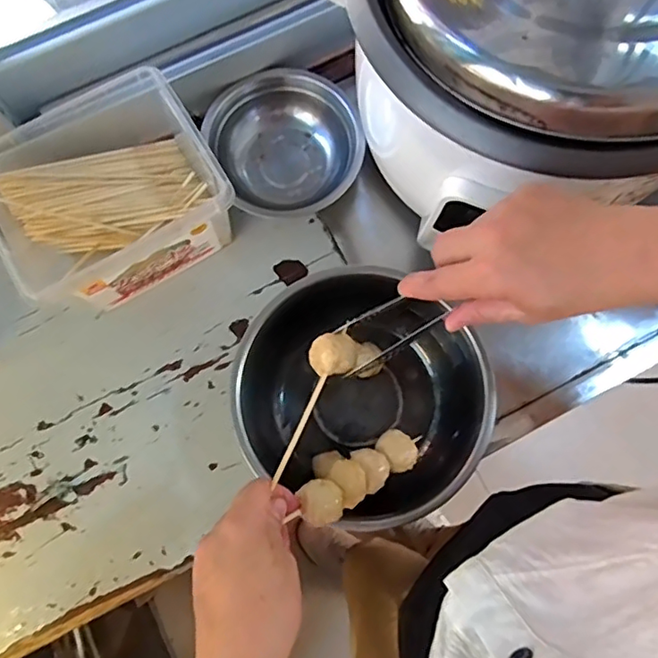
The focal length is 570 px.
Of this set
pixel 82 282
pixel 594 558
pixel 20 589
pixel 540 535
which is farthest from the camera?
pixel 20 589

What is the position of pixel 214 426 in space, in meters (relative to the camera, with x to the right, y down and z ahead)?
(-0.115, 0.097, 0.564)

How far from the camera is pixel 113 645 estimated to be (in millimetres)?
1181

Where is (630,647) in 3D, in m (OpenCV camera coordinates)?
(0.129, 0.136, 0.241)

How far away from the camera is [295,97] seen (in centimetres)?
59.6

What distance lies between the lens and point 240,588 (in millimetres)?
326

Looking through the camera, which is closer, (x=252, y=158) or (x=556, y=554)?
(x=556, y=554)

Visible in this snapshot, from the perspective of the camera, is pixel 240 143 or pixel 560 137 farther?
pixel 240 143

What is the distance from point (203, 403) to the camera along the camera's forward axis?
0.57 m

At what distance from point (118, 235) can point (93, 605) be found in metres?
0.35

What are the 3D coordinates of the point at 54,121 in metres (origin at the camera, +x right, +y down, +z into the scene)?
(-0.248, -0.188, 0.512)

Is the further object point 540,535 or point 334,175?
point 334,175

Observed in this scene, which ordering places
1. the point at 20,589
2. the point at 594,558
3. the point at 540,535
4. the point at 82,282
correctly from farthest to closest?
1. the point at 20,589
2. the point at 82,282
3. the point at 540,535
4. the point at 594,558

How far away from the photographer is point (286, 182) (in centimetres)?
62.0

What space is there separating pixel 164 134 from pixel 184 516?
1.290ft

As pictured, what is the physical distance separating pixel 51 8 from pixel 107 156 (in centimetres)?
155.9

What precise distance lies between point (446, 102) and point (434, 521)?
3.511 ft

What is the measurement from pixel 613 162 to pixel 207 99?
0.43 m

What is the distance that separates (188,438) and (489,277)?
356 mm

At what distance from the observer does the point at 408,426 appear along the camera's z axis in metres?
0.56

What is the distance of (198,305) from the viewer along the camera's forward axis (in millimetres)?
590

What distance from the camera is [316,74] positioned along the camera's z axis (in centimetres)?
58.9

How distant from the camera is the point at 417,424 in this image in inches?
22.42
